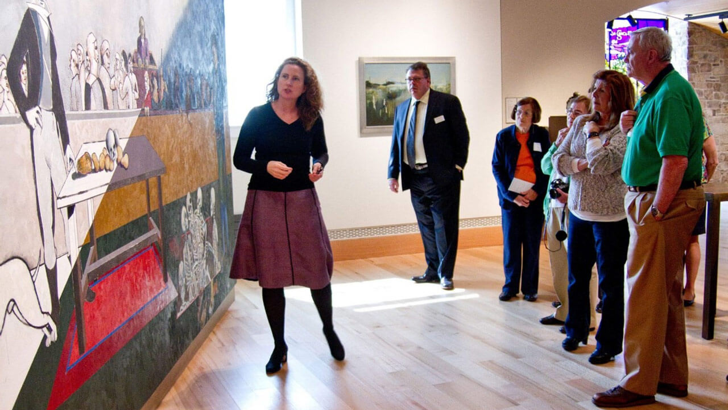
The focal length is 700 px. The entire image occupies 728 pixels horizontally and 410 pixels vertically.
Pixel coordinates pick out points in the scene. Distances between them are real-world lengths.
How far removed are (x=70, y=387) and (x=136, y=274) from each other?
0.79 meters

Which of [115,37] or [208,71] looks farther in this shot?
[208,71]

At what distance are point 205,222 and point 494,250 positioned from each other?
399 centimetres

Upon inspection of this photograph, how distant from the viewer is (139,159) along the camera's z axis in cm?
313

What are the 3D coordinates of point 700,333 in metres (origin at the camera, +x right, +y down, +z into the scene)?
(2.10, 0.80, 4.36)

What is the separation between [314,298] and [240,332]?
0.99 meters

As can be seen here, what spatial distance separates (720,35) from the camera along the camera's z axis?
13.4 metres

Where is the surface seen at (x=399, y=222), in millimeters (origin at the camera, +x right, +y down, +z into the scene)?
(384, 187, 7551)

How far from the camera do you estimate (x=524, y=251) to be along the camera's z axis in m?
5.35

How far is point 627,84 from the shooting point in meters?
3.54

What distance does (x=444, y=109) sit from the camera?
585 cm

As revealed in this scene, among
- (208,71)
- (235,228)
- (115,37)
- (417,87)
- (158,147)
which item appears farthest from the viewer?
(235,228)

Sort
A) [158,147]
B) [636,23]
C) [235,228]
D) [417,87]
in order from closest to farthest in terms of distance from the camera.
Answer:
[158,147], [417,87], [235,228], [636,23]

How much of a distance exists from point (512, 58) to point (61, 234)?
6.37 metres

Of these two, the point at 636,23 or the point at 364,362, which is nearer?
the point at 364,362

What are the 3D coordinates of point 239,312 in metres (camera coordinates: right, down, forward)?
(-0.94, 0.81, 5.27)

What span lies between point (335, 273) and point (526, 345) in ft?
9.04

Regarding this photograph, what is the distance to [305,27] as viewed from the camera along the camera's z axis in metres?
6.98

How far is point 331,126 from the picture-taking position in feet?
23.6

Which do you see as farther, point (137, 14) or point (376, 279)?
point (376, 279)

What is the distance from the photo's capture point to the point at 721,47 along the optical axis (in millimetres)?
13492

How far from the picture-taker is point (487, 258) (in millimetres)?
7184

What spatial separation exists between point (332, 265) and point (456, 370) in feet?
2.92
